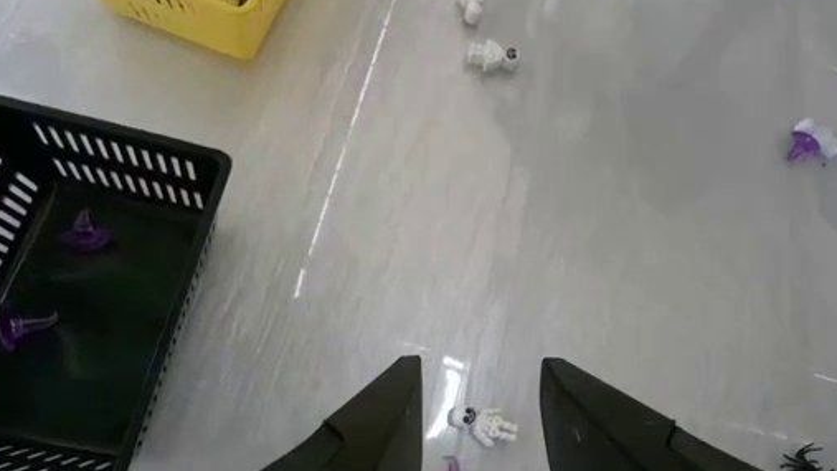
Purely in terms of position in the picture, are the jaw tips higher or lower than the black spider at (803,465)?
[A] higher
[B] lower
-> A
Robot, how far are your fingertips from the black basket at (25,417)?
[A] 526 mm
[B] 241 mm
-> B
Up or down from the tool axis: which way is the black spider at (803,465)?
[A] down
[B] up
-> A
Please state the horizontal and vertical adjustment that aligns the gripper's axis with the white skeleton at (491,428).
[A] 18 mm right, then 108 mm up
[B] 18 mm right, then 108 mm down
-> B
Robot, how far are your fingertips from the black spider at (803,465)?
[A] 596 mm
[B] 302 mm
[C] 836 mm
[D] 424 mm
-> B
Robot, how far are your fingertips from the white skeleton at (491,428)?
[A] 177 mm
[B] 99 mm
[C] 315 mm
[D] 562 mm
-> A
